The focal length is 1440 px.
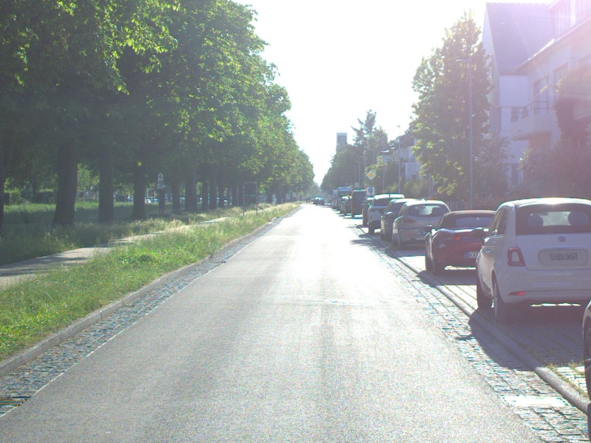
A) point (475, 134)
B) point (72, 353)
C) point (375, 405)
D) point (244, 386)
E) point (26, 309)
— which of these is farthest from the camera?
point (475, 134)

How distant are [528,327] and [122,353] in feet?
16.6

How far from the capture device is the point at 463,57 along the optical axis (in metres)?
74.3

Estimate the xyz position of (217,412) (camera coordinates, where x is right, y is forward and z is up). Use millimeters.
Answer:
(-580, 10702, -1410)

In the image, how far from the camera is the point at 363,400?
11.3 metres

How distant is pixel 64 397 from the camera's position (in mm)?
11650

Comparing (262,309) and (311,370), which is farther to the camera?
(262,309)

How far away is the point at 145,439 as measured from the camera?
30.7 feet

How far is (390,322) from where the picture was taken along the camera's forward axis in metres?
17.8

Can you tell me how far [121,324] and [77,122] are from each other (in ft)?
90.6

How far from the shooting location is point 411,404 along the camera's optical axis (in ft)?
36.0

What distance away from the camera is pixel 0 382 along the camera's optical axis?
1248cm

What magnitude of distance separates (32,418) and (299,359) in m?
3.83

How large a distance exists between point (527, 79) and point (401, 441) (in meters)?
65.3

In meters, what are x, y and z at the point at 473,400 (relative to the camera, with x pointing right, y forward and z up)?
(1.40, 11.28, -1.40)

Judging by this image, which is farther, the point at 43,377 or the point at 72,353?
the point at 72,353

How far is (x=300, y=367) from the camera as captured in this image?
43.1ft

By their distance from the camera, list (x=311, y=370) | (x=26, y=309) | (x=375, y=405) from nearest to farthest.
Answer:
(x=375, y=405)
(x=311, y=370)
(x=26, y=309)

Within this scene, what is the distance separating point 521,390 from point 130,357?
4.23 meters

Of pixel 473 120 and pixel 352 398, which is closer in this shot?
pixel 352 398

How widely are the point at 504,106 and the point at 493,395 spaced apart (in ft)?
210

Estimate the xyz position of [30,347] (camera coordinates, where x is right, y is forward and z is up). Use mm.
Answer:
(-2626, 14304, -1244)

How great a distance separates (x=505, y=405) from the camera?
1102 cm
